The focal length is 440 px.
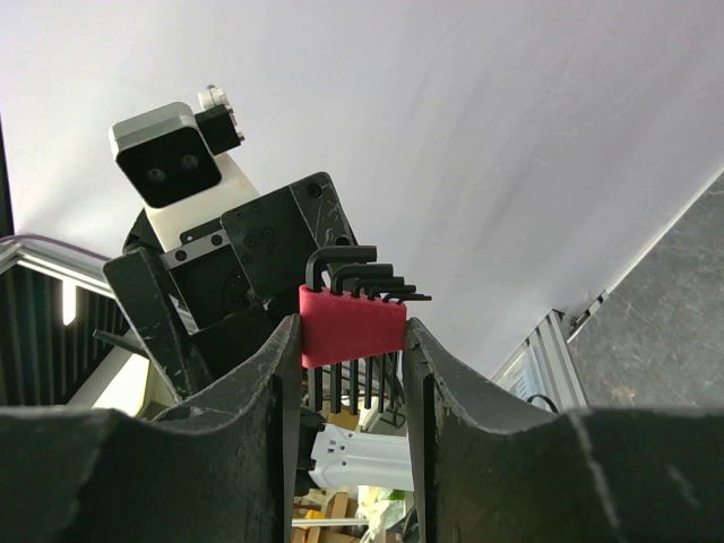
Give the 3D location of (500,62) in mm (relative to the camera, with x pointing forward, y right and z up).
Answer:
(542, 173, 259)

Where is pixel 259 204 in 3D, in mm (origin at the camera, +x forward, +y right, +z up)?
(230, -52, 36)

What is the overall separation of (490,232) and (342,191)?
234 mm

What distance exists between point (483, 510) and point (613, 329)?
612 mm

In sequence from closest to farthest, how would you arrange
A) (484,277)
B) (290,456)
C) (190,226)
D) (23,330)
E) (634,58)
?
(290,456) → (190,226) → (634,58) → (484,277) → (23,330)

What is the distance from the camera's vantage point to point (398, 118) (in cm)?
59.5

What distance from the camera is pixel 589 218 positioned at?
2.106 feet

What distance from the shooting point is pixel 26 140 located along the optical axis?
689 mm

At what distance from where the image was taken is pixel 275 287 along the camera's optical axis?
23.3 cm

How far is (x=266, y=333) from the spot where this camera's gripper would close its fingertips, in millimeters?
99

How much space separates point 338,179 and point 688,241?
0.453 meters

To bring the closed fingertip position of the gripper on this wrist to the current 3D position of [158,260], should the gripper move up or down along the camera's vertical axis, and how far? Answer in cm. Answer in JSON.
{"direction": "up", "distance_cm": 2.4}

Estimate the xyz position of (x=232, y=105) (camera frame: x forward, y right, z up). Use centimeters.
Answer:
(61.3, -17.7, 23.2)

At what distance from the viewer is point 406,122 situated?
0.598 meters

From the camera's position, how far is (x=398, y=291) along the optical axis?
146 millimetres

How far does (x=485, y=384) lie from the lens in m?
0.090

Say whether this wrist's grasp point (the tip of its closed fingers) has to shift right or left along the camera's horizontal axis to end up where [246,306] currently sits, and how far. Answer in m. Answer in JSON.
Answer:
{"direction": "left", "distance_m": 0.060}

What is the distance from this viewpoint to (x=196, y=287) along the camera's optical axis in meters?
0.239

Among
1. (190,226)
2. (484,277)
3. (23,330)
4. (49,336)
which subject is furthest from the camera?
(49,336)

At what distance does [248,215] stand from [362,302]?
0.110m

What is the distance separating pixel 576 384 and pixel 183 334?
0.570 meters

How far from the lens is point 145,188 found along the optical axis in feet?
0.748

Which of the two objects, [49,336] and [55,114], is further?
[49,336]

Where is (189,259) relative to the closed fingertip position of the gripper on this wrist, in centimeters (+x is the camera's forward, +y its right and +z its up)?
(8.3, -8.8, 2.5)

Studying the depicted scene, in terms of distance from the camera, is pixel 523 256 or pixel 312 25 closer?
pixel 312 25

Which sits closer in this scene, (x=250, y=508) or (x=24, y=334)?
(x=250, y=508)

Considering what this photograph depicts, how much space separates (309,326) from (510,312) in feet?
2.216
